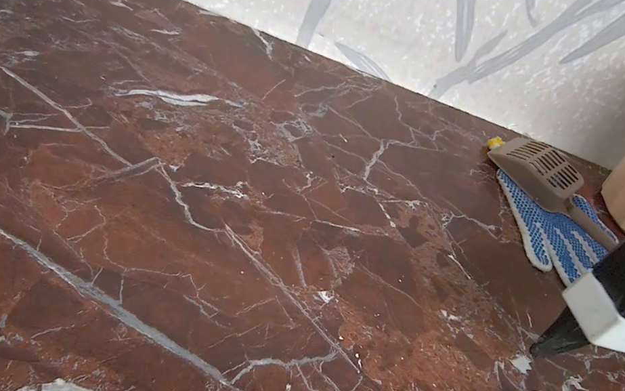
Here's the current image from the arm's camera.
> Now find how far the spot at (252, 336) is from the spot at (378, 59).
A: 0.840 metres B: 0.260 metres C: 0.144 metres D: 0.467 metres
D: 0.467 metres
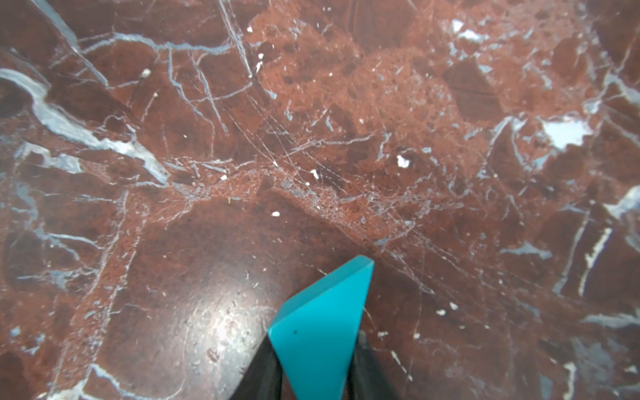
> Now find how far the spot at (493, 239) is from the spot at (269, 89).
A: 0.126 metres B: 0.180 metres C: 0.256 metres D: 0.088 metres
A: 0.126 metres
